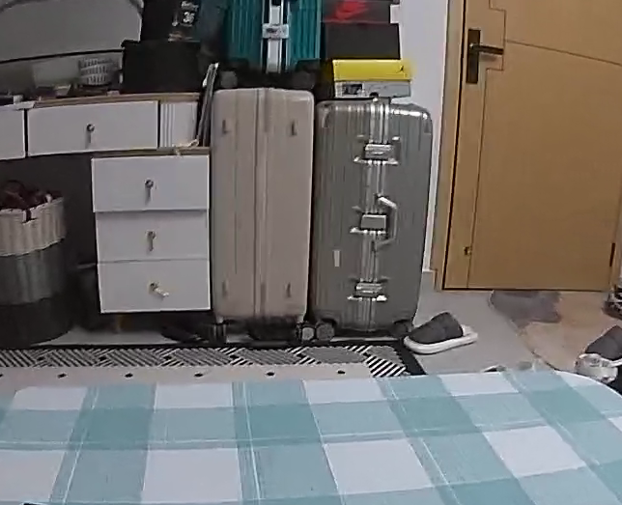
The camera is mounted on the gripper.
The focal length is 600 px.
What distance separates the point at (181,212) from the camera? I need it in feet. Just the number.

5.6

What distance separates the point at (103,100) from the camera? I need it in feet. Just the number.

5.2

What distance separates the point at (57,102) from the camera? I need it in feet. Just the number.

5.1

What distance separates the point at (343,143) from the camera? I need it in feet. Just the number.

5.6

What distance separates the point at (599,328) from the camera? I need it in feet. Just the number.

6.7

